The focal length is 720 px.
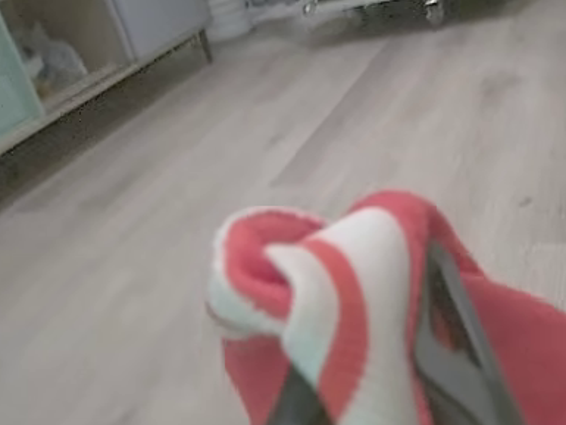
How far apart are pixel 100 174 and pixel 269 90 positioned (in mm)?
595

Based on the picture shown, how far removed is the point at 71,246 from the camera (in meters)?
1.645

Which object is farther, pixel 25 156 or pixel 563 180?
pixel 25 156

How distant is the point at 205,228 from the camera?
153.2 centimetres

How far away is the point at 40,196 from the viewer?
2012 mm

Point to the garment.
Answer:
[331, 302]

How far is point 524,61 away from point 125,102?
1424 mm

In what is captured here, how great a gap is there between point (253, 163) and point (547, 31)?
99.4 cm

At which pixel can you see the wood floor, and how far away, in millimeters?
(403, 81), 2019 millimeters

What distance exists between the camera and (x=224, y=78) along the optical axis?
2596 mm

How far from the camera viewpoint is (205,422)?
98.7 centimetres

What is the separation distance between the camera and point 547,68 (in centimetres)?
178.5

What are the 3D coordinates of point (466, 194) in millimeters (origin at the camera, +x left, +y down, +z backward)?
(-346, -33, -1322)

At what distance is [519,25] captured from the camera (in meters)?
2.186

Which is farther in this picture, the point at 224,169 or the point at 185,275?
the point at 224,169

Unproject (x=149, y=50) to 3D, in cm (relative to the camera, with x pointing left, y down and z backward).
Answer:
(44.1, -54.6, -250.0)

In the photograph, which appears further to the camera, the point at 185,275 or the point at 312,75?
the point at 312,75

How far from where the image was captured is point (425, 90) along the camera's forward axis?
1.901m

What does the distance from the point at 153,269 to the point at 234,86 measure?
1184 millimetres
